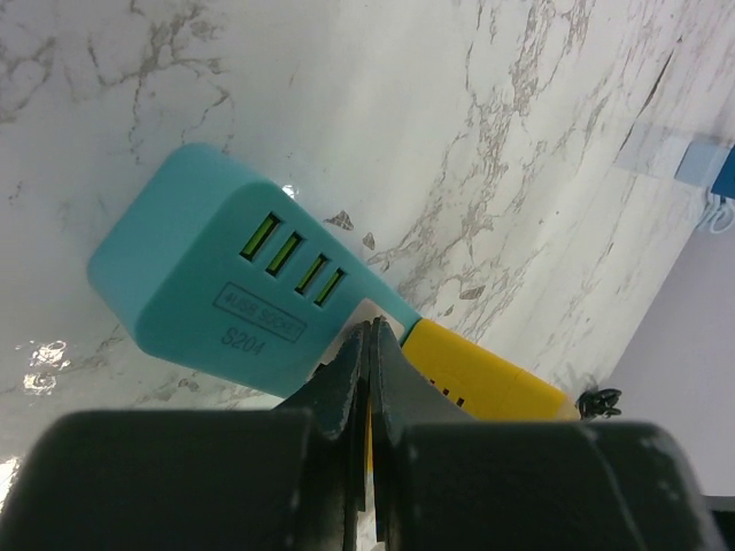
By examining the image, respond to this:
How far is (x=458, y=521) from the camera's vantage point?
0.097 ft

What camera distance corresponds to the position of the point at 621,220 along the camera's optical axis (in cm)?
42.1

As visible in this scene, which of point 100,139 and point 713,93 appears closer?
point 100,139

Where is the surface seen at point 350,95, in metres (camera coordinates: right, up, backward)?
(-0.008, 0.059, -0.146)

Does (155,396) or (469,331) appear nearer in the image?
(155,396)

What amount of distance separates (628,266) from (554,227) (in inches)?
10.76

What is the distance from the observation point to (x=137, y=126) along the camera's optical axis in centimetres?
10.7

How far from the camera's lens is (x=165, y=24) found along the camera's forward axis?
0.10 meters

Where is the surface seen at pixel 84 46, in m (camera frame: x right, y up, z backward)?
(-0.061, 0.048, -0.093)

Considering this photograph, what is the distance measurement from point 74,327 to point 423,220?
138 mm

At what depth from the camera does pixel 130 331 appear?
96 millimetres

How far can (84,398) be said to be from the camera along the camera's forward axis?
0.13m

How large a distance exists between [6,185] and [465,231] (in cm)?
18.5

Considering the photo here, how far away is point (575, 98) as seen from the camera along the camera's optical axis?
0.830ft

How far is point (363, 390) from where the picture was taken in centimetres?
9.4

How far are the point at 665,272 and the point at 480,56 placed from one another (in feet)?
2.27

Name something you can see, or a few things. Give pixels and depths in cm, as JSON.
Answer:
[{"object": "yellow plug", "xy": [488, 373], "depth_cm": 16.0}, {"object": "teal USB socket block", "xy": [218, 287], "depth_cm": 10.5}]

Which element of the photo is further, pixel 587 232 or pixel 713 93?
pixel 713 93
